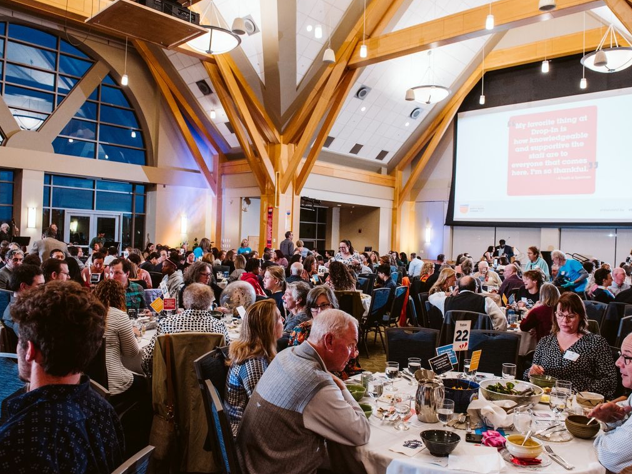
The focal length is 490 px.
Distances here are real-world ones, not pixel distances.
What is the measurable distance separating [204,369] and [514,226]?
13.8 meters

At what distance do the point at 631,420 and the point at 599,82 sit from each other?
14.2 m

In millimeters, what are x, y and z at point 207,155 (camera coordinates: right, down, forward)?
(-3472, -2609, 16025)

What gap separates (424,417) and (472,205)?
14170 mm

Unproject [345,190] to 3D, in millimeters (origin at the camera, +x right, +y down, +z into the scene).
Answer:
(944, -1480, 15756)

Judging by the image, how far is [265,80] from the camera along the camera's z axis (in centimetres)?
1155

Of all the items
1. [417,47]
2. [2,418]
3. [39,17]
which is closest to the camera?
[2,418]

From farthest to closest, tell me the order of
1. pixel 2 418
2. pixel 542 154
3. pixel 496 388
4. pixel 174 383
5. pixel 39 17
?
pixel 542 154 → pixel 39 17 → pixel 174 383 → pixel 496 388 → pixel 2 418

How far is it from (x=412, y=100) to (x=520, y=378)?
1096 centimetres

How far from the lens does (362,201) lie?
16.4 meters

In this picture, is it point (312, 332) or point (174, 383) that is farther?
point (174, 383)

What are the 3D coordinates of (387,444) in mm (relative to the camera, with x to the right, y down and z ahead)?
(295, 852, 2011)

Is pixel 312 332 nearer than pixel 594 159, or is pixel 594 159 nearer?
pixel 312 332

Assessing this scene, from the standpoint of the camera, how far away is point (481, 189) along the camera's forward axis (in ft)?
50.4

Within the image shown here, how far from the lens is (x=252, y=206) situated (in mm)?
15356

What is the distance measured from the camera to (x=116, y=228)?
14.3 meters

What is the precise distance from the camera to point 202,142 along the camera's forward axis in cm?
1584

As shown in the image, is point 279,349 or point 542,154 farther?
point 542,154

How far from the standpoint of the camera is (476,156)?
15.4 metres

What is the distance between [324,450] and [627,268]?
7165mm

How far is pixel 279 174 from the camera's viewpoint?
13.1 meters

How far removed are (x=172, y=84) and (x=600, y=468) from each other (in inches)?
540

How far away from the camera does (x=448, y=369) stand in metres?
2.57
